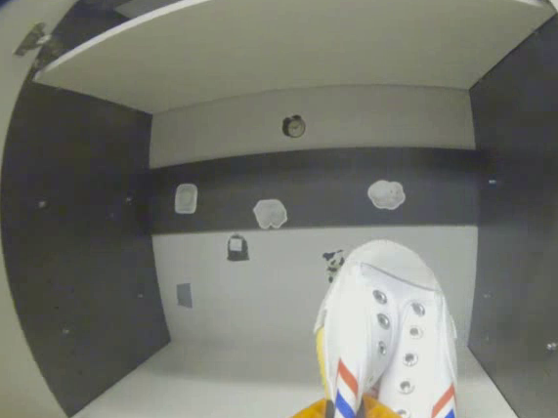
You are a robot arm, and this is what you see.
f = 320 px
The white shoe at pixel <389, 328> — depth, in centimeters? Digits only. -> 13.8
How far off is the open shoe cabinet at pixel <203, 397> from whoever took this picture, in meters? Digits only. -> 0.316
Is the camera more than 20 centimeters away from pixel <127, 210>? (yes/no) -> Yes.
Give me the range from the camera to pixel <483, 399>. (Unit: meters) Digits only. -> 0.231
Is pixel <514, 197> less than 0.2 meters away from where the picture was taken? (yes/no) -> No.
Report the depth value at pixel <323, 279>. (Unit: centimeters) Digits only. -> 42.5
